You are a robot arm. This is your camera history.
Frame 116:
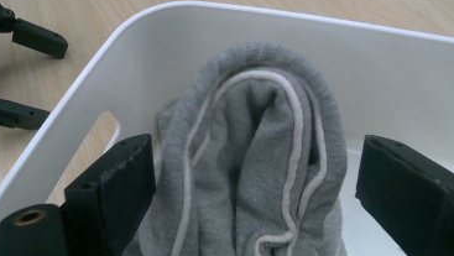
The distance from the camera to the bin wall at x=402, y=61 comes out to 15 centimeters.
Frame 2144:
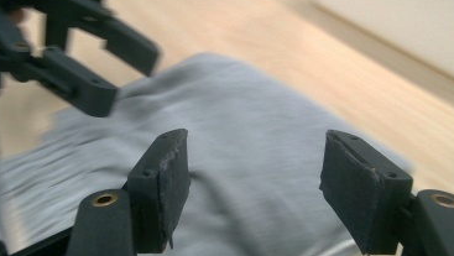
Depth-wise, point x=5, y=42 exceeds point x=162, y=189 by 6 centimeters.
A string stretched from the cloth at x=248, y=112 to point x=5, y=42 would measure 15 centimeters.
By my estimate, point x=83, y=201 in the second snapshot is 6 centimeters from the camera.
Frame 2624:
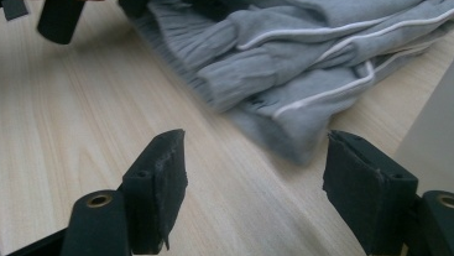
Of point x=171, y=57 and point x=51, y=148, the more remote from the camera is point x=171, y=57.
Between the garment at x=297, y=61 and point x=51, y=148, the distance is 16 centimeters.
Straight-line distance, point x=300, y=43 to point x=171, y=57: 9 centimeters.
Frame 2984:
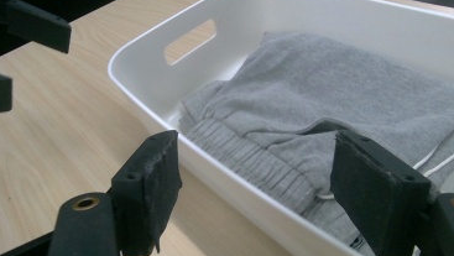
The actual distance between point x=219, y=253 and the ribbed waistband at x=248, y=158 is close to 7 centimeters.
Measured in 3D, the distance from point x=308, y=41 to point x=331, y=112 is 8 centimeters.
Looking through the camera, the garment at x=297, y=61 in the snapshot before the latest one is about 16 centimeters away.
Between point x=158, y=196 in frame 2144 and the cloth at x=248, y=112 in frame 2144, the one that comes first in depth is point x=158, y=196 in frame 2144.
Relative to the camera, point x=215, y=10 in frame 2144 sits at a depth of 35 centimeters.
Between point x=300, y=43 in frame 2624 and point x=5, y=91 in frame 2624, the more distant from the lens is point x=5, y=91 in frame 2624.
